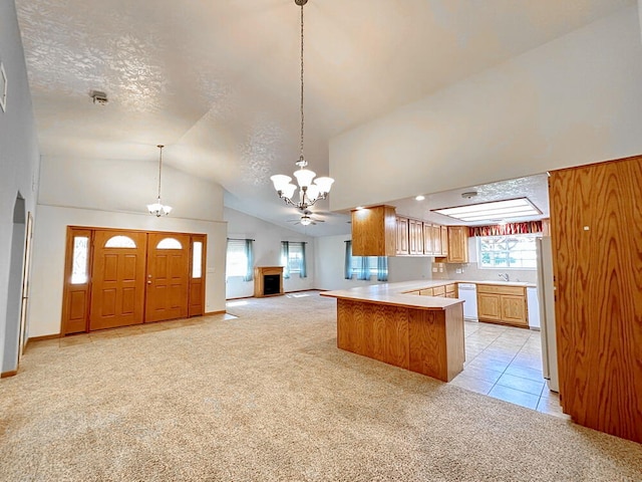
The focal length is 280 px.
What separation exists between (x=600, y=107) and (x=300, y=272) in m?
10.4

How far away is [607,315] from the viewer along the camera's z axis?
220 cm

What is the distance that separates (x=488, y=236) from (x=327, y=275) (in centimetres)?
667

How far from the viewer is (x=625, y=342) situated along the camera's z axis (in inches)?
83.7

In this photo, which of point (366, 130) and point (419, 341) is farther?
point (366, 130)

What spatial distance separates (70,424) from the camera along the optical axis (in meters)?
2.39

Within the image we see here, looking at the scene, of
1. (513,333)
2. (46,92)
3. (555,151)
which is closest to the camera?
(555,151)

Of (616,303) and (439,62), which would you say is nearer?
(616,303)

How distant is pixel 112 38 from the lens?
2.62m

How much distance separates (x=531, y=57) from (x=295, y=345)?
14.9 ft

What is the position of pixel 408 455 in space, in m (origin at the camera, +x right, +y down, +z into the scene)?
(0.61, 1.49, 1.94)

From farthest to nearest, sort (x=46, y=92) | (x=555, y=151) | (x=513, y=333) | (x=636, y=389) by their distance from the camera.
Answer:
(x=513, y=333) → (x=46, y=92) → (x=555, y=151) → (x=636, y=389)

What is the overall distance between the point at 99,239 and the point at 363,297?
5455mm

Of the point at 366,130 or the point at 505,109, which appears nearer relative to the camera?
the point at 505,109

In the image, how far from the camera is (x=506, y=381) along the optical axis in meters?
3.17

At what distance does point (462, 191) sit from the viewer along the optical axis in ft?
10.9

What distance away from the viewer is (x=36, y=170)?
4.66 metres

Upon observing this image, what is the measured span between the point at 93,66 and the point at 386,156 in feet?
11.4

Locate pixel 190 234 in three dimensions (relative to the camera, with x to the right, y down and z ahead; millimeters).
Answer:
(-3197, -159, 6844)

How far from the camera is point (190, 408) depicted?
264 cm

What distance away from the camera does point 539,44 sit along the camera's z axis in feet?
8.42

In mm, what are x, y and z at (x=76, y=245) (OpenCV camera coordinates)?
(-4736, 88, 5434)

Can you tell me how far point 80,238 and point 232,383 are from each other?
4667mm
